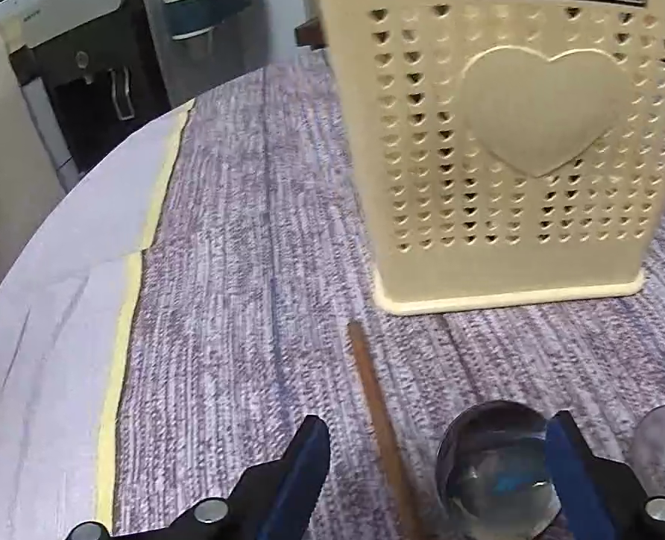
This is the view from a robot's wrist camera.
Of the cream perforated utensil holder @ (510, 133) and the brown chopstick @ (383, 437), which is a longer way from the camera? the brown chopstick
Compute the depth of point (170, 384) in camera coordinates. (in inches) ~8.0in
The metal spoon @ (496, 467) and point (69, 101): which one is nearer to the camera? the metal spoon @ (496, 467)
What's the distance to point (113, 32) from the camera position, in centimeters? ~62.0cm
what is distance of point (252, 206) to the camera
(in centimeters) ~29.8cm
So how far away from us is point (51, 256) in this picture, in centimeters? ~31.9cm
